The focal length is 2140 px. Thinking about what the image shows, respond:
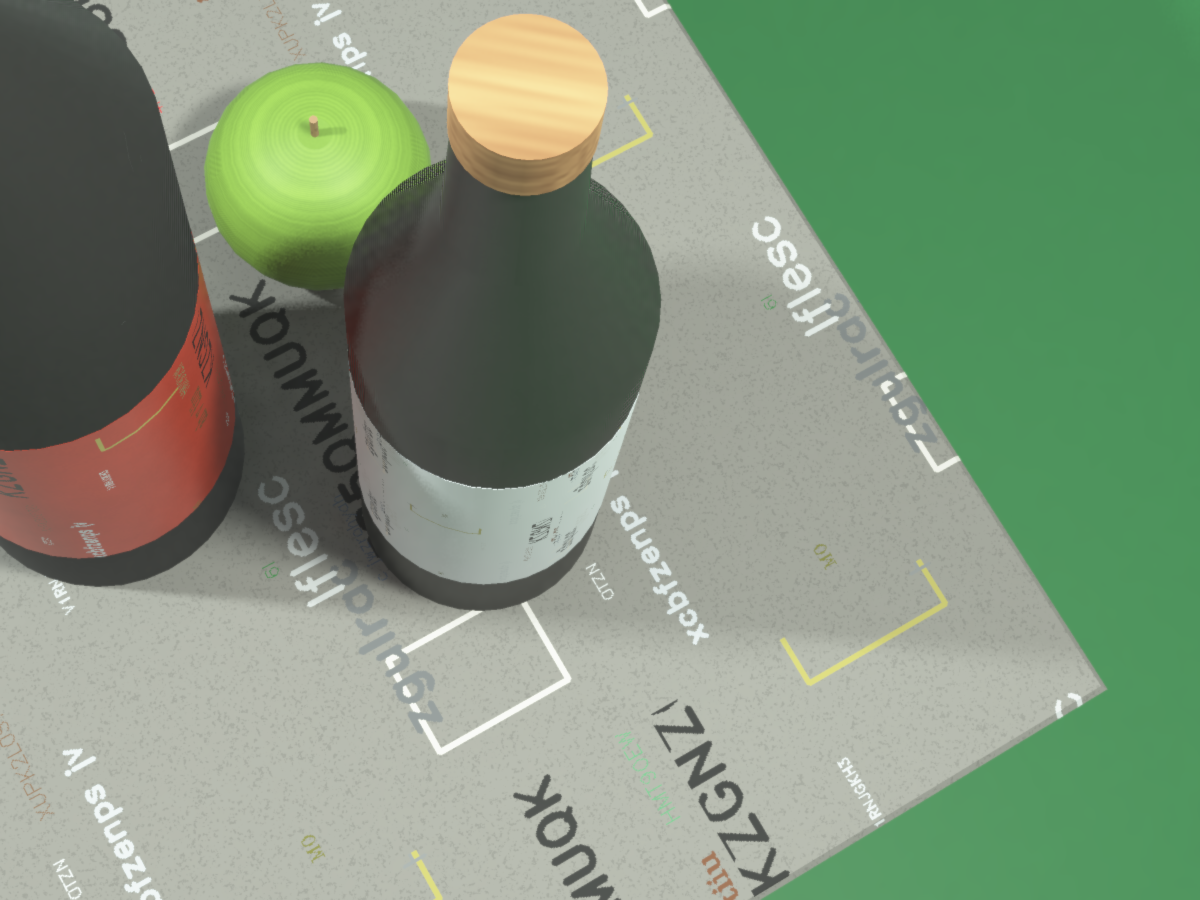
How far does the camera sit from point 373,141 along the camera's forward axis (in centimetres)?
65.4

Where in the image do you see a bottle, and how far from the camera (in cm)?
(498, 329), 47.0 cm

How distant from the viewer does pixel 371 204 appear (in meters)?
0.654

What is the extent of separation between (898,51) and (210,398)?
1040mm

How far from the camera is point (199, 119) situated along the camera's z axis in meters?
0.718

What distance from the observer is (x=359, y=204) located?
652mm

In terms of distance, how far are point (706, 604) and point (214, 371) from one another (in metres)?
0.186

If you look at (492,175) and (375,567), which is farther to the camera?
(375,567)

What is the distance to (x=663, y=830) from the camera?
66.6cm

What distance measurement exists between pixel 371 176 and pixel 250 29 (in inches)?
4.29

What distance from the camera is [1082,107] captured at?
5.059 ft

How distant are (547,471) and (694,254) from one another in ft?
0.685

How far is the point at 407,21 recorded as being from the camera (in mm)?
735

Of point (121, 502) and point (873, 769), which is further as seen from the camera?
point (873, 769)

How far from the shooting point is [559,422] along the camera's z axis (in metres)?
0.499

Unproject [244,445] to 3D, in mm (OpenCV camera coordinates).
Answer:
(-114, -1, 689)

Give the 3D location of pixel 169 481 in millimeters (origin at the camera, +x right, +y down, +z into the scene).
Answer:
(-120, 9, 599)

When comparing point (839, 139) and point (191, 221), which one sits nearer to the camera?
point (191, 221)
